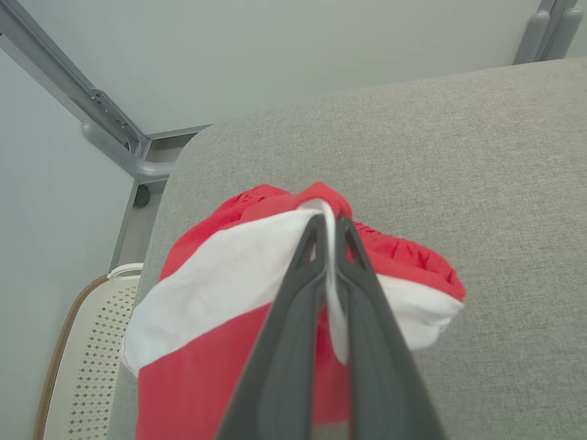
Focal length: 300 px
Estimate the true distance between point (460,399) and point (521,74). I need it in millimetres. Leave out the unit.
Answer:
331
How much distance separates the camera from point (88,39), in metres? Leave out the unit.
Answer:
0.602
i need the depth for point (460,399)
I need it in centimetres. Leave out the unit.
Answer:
17.4
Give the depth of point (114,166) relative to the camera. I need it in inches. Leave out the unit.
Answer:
27.2
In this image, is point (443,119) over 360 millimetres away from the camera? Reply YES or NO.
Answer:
NO
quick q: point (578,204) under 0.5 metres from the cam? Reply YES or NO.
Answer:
YES
